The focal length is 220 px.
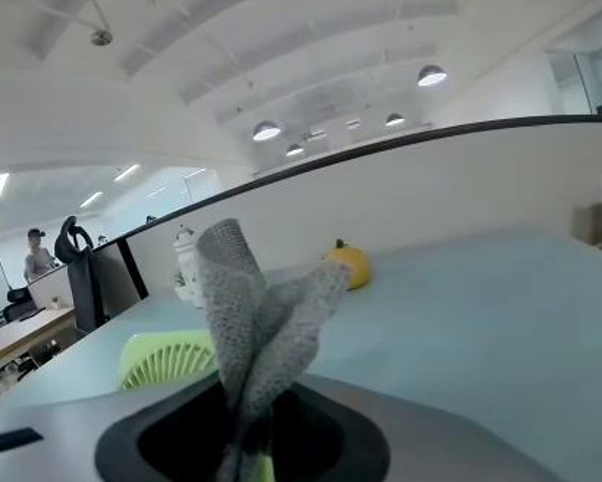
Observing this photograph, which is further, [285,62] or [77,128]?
[285,62]

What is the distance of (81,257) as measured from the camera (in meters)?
0.59

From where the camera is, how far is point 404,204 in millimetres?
515

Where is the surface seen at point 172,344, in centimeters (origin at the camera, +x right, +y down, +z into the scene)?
(-9.0, 7.5, 13.1)

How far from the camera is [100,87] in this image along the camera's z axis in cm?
189.8

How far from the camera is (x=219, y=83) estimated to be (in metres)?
3.47

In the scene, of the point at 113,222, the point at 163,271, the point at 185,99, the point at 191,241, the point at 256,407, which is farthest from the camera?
the point at 113,222

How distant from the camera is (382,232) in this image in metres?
0.54

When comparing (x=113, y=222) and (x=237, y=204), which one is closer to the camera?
(x=237, y=204)

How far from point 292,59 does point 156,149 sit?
117.72 inches

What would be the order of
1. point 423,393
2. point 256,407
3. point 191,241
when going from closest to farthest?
point 256,407, point 423,393, point 191,241

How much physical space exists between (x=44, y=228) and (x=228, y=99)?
17.657ft

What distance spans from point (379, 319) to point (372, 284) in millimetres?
109

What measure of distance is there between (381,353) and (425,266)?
9.62 inches

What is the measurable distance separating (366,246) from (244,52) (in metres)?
4.19

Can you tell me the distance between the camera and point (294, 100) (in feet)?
16.00

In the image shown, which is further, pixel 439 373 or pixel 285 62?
pixel 285 62

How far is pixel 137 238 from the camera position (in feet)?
2.20

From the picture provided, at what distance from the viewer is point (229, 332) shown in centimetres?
7.2

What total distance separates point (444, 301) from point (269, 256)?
0.42 m

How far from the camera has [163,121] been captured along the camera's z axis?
10.080 feet

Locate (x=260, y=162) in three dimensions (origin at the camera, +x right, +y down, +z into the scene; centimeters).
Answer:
(-116.3, -240.4, 647.7)

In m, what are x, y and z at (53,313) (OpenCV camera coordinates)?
(-1.427, 0.424, 0.755)
